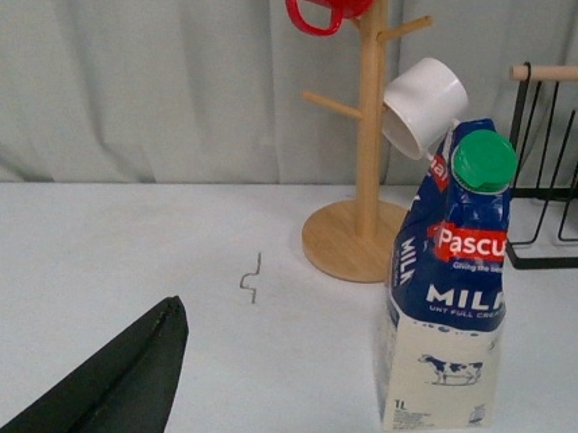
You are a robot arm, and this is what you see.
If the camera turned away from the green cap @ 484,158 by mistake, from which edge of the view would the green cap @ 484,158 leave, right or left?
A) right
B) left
A
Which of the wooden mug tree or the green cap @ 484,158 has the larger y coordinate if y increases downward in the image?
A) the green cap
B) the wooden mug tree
B
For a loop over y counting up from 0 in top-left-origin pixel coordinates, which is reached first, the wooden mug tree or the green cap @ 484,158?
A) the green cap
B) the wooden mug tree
A
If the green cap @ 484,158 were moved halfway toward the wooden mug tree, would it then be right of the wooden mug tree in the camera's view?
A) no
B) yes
B
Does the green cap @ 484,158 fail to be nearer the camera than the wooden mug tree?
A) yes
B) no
B
